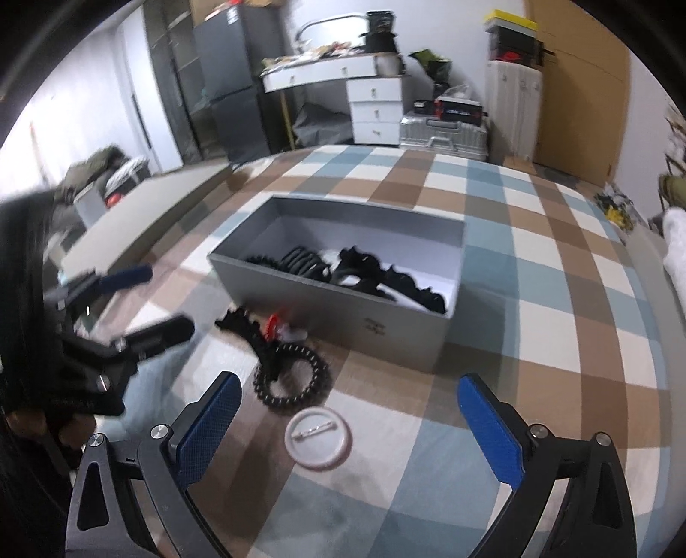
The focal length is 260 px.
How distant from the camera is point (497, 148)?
117.8cm

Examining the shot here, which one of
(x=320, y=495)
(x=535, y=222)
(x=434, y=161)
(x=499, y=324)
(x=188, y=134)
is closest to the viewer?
(x=320, y=495)

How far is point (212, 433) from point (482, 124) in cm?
151.9

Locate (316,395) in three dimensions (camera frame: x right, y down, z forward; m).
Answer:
(-0.024, 0.066, 0.171)

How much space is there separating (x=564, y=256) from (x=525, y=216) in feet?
0.275

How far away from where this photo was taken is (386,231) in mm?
219

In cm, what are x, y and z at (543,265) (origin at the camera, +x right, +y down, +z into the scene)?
(21.1, -3.6, 23.2)

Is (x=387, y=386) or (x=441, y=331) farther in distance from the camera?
(x=387, y=386)

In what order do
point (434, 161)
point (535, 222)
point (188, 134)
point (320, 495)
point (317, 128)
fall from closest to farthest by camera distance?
point (320, 495) < point (535, 222) < point (434, 161) < point (317, 128) < point (188, 134)

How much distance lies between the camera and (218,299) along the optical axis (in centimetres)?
24.3

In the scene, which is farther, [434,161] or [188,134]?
[188,134]

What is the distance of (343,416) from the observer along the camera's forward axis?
161 millimetres

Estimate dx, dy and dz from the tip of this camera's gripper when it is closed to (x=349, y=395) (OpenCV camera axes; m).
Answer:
(-0.002, 0.029, 0.041)

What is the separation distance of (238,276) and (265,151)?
2.064 m

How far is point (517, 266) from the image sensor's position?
23.4 centimetres

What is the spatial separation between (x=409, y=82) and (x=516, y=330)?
73.04 inches

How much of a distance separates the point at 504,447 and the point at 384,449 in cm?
9.6

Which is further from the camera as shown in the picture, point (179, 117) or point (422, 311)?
point (179, 117)

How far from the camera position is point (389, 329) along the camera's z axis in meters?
0.153

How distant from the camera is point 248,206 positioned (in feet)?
1.220

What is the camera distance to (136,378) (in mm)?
185

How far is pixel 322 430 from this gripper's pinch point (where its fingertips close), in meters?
0.057

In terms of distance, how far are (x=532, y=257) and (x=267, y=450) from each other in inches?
12.21

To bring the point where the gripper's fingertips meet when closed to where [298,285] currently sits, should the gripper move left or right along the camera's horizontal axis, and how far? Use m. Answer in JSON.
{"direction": "left", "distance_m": 0.033}

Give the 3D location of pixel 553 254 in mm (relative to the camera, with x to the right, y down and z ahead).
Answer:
(239, -52, 242)

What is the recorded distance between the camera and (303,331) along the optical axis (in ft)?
0.653

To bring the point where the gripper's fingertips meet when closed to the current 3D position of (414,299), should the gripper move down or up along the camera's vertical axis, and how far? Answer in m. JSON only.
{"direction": "up", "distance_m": 0.035}
